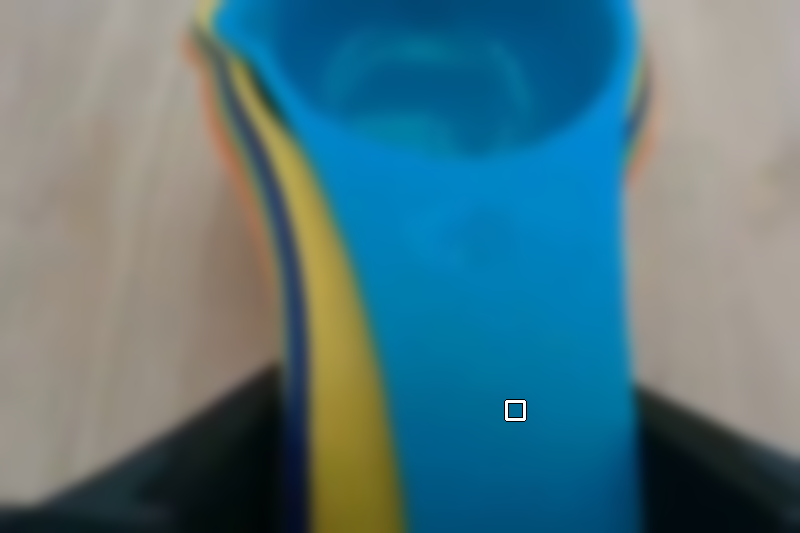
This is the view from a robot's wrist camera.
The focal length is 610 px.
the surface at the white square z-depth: 8 cm.
